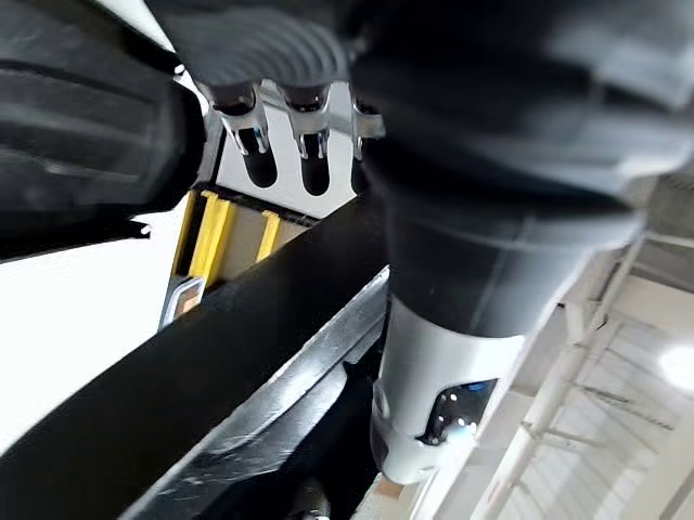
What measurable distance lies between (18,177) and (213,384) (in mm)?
205

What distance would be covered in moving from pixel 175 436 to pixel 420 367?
0.059 meters

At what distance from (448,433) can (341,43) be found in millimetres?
89

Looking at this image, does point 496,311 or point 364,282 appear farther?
point 364,282

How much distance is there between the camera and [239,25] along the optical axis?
0.063 m

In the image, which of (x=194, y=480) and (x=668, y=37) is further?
(x=194, y=480)

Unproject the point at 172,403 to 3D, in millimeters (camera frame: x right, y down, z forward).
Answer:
(-45, 33, 79)

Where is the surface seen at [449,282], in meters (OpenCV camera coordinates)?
(0.018, 0.003, 0.062)

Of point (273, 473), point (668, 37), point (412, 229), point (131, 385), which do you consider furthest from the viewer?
point (273, 473)

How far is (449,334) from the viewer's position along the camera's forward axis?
0.068 meters

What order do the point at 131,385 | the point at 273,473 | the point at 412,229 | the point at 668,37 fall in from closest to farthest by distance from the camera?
the point at 668,37, the point at 412,229, the point at 131,385, the point at 273,473

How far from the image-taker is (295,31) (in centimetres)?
6.1

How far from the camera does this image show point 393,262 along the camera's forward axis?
7.2cm

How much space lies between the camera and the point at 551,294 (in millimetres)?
64

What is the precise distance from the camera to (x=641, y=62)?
4.0 cm

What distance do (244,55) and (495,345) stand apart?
8.4 centimetres

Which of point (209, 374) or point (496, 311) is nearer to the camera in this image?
point (496, 311)

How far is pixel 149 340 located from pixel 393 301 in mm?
68

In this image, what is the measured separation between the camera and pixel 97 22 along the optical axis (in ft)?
0.617

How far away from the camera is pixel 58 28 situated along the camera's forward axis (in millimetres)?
170

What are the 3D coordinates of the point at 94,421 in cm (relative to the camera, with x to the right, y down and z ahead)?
(-6.1, 3.6, 7.5)

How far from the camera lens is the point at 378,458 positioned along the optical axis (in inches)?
3.73

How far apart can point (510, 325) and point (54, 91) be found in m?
0.261
